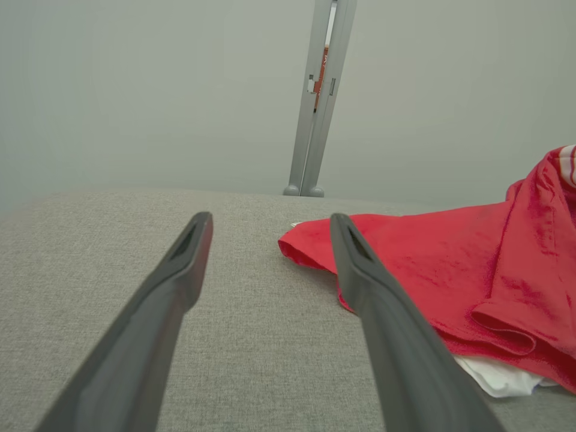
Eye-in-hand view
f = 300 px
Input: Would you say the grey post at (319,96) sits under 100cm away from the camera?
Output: Yes
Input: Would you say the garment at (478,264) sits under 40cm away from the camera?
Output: Yes
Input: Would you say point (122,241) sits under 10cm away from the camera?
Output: No
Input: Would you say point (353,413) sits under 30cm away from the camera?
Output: Yes
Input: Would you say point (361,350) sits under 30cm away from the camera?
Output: Yes
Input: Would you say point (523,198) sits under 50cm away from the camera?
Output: Yes
